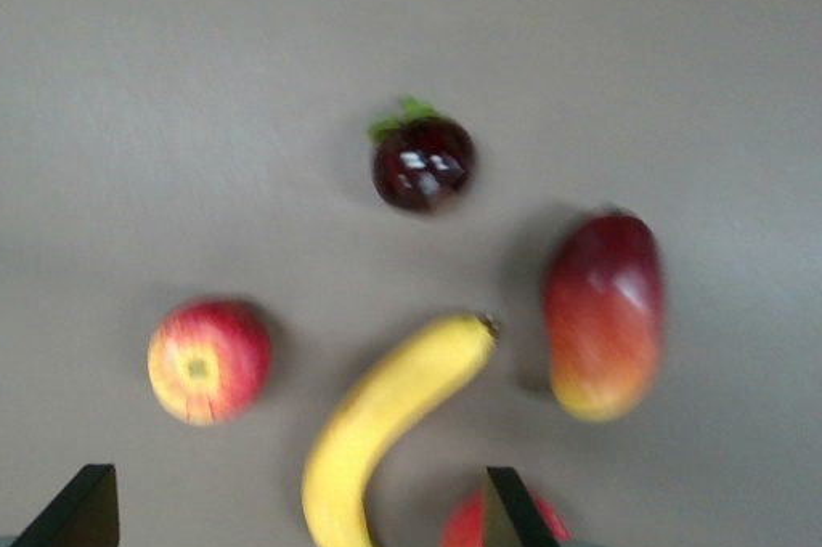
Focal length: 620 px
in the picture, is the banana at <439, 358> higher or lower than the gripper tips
Higher.

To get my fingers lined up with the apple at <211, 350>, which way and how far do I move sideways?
2.5 inches to the left.

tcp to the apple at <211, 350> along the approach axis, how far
7.5 inches.

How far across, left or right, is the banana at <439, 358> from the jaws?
2.7 inches to the right.

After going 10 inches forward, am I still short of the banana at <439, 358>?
No.

